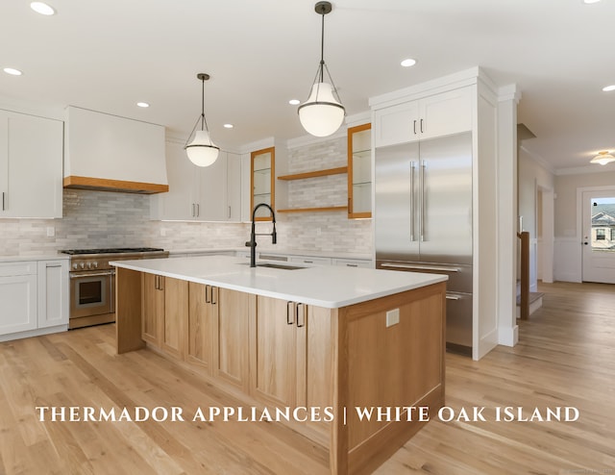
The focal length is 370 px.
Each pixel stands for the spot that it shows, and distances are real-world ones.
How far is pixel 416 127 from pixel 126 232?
405 centimetres

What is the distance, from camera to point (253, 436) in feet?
6.75

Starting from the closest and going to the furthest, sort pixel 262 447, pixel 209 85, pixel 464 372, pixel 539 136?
pixel 262 447 → pixel 464 372 → pixel 209 85 → pixel 539 136

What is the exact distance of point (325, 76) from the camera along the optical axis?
329 cm

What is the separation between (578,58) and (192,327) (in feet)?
12.1

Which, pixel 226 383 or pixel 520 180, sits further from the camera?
pixel 520 180

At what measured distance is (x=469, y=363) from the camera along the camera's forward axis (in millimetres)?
3172

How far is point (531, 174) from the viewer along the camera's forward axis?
6469 mm

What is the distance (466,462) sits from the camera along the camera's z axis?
5.99 ft

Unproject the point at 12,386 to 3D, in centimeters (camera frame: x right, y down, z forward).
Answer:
(-217, 109, 270)

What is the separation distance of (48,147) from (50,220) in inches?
35.9

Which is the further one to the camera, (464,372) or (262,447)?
(464,372)

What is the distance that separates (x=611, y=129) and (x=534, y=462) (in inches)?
200

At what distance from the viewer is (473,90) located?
3.19 metres

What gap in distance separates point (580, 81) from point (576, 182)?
5.80 metres

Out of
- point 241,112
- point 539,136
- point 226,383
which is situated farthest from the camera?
point 539,136

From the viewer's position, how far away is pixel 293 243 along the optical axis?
232 inches

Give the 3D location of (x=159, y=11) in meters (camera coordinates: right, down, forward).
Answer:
(-0.95, -1.45, 2.35)

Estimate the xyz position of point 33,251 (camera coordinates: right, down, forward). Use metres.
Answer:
(-3.27, 0.17, 4.38)

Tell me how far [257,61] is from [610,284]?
8.72 m

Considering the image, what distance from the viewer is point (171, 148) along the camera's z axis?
5.31 m

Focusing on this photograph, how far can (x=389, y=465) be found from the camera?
1.81 m
